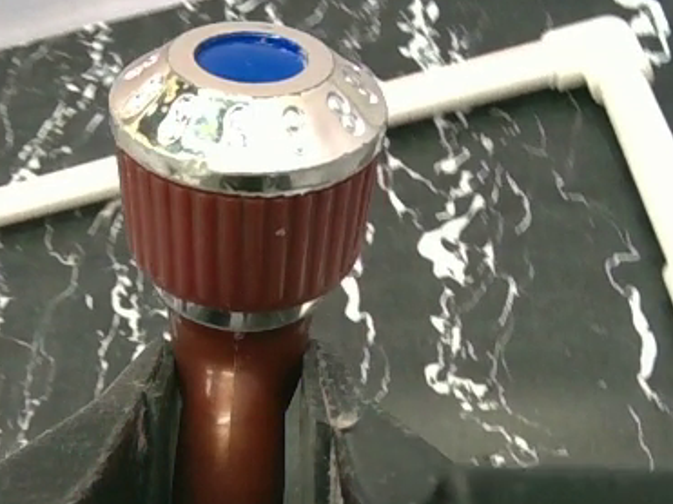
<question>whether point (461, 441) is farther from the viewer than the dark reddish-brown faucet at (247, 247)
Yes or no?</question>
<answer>Yes</answer>
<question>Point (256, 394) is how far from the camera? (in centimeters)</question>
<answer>Along the camera's viewing axis, point (256, 394) is 12.3 centimeters out.</answer>
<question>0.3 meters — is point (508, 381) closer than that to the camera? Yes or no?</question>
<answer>No</answer>
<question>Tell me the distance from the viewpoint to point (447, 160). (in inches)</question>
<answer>Seen from the camera, point (447, 160) lies at a depth of 18.6 inches.</answer>
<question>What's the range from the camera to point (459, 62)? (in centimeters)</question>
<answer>Point (459, 62) has a depth from the camera of 51.9 centimeters.</answer>
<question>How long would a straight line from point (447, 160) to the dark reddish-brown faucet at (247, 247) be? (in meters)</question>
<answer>As the crow flies, point (447, 160) to the dark reddish-brown faucet at (247, 247) is 0.383 meters.</answer>
